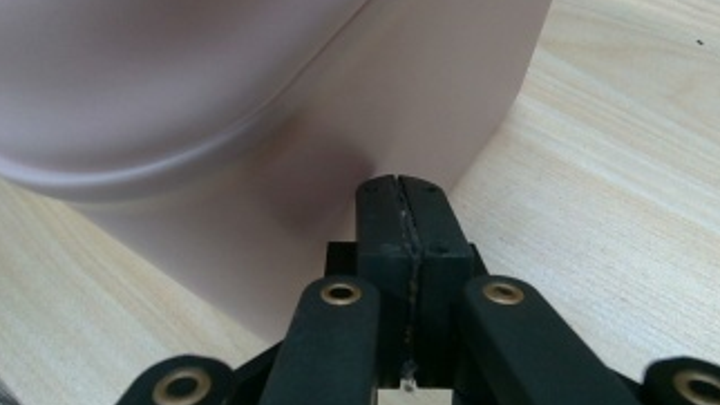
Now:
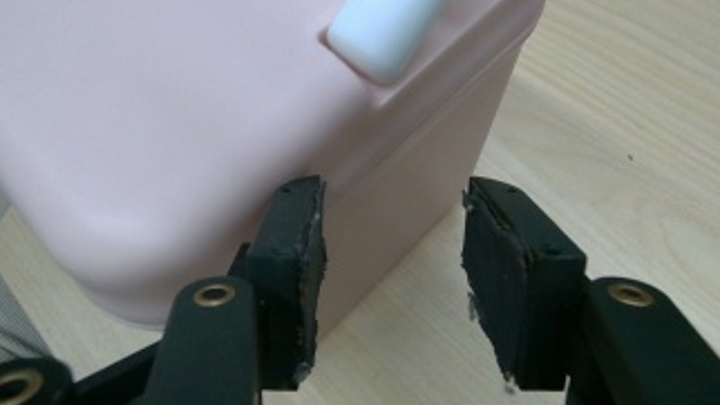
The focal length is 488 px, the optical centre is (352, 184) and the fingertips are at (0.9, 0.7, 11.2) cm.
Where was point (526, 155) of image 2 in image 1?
[576, 57]
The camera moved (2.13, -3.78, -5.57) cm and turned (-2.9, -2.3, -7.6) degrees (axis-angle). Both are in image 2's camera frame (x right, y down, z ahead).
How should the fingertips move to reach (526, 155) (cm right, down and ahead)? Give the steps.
Match in image 1: (576, 57)
Lens distortion: small
With the camera's turn undone = (576, 57) rotated by (2.9, 2.3, 7.6) degrees = (620, 61)
Shift in x = 620 - 526 = 94 px
Pixels from centre = 620 - 352 = 268 px
Depth = (focal length * move right - pixels from centre * move ahead) / shift = (488 * 2.13 - 268 * (-5.57)) / 94 = (1039.44 - (-1492.76)) / 94 = 2532.2 / 94 = 26.9 cm
Right of the camera = (x - centre x) * depth / focal length = (526 - 352) * 26.9 / 488 = 9.6 cm
Down from the camera = (y - centre y) * depth / focal length = (155 - 184) * 26.9 / 488 = -1.6 cm
Offset = (right, down, depth) - fingertips = (9.6, -1.6, 26.9) - (0.9, 0.7, 11.2) = (8.7, -2.3, 15.7) cm
Between the fingers? no
